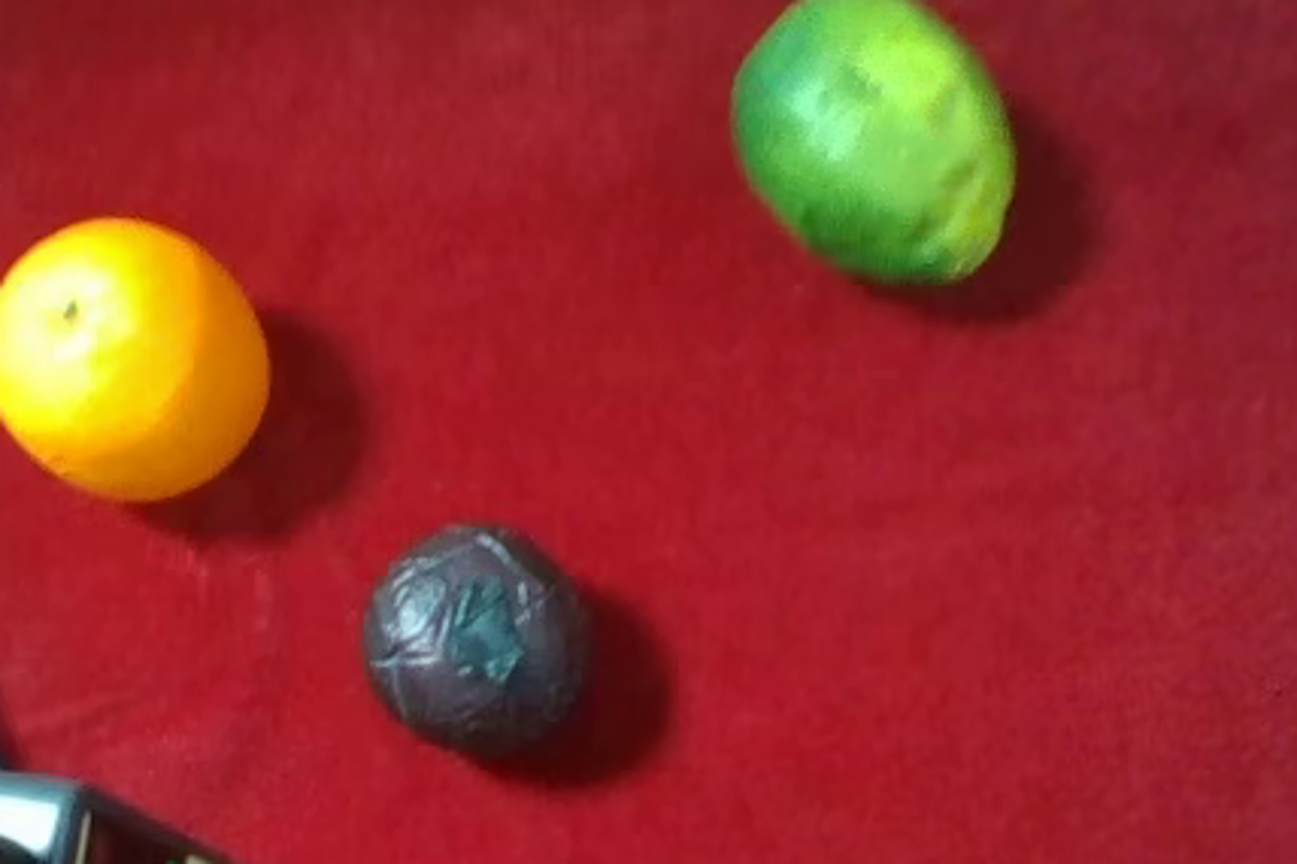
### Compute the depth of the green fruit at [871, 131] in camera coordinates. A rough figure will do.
The camera is separated from the green fruit at [871, 131] by 46 centimeters.

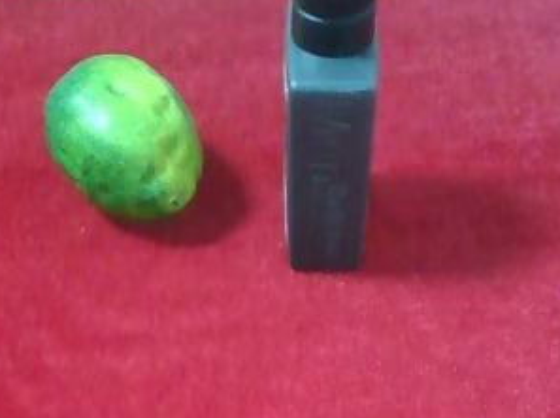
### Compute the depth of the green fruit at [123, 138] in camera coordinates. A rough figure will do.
The camera is separated from the green fruit at [123, 138] by 50 centimeters.

